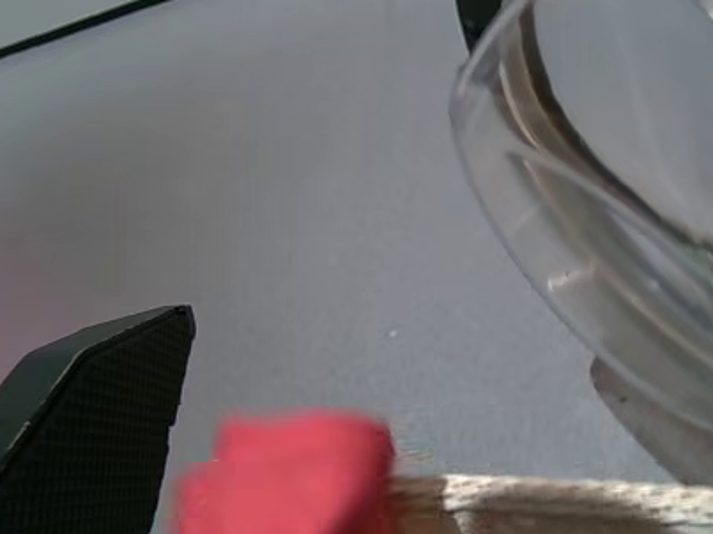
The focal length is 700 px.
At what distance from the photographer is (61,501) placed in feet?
0.25

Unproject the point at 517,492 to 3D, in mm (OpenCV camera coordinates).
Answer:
(75, 105, 318)

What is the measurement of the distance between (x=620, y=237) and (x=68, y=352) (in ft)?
1.17

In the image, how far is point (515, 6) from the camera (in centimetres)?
33.6

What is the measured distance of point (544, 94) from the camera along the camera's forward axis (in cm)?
37.6

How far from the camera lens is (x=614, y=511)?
30.2 centimetres

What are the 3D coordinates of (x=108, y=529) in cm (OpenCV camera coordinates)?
(-2.8, 3.0, 8.3)

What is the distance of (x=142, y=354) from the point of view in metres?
0.09

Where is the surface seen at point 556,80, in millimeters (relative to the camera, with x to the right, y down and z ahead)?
(108, -101, 365)

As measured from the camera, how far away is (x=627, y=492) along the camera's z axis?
0.31m

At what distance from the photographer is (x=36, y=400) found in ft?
0.25

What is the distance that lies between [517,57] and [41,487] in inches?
13.35

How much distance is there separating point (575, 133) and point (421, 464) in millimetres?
524

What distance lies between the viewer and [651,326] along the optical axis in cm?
37.8

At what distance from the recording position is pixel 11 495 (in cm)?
6.8
